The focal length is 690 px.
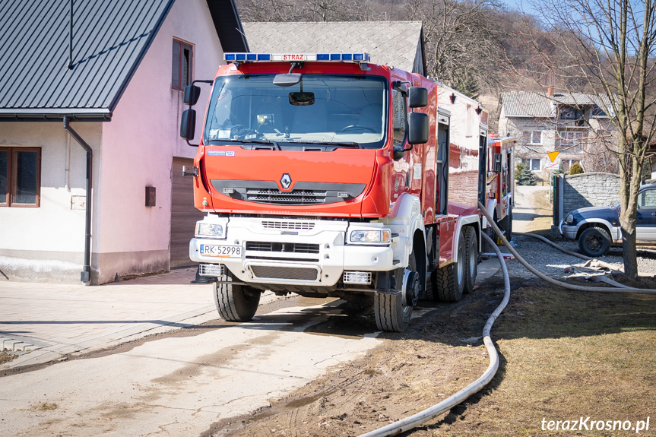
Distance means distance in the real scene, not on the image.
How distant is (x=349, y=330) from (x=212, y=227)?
2.37 m

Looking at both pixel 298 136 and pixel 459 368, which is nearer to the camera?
pixel 459 368

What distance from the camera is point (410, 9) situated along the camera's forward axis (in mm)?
40406

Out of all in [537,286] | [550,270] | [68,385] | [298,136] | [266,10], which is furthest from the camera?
[266,10]

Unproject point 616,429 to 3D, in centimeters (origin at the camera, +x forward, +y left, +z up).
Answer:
(491, -204, -149)

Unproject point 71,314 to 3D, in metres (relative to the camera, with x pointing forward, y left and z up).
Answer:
(9.85, 3.64, -1.36)

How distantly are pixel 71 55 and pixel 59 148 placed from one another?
189cm

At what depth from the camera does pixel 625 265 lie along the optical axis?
13.9 m

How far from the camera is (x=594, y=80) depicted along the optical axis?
13.0 metres

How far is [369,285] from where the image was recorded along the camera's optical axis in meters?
8.12

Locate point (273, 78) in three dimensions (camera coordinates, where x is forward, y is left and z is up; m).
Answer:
(8.39, 0.66, 1.69)

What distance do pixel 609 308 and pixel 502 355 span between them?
13.4 feet

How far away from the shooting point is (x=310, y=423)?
519 centimetres

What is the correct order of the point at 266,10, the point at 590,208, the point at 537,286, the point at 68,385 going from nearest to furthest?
1. the point at 68,385
2. the point at 537,286
3. the point at 590,208
4. the point at 266,10

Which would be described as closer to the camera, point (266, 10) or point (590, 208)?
point (590, 208)

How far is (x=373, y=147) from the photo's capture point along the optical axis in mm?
7863

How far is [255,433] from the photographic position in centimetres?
504

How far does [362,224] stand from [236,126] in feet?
6.38

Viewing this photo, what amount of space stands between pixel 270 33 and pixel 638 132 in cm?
2053

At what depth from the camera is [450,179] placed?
35.8ft

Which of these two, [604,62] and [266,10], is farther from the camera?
[266,10]

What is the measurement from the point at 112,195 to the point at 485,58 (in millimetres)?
25529

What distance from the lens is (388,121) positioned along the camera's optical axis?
7.99m
